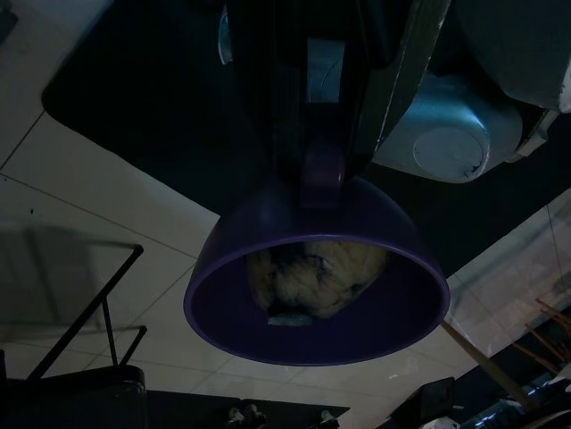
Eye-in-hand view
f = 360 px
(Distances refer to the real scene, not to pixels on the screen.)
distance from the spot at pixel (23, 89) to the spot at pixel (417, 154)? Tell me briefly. Around 71.1 centimeters.
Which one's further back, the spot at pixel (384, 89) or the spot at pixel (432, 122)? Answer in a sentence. I think the spot at pixel (432, 122).
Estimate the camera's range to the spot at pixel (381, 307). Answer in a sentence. It's roughly 15.4 centimeters from the lens.
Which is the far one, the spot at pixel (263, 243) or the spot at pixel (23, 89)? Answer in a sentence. It's the spot at pixel (23, 89).
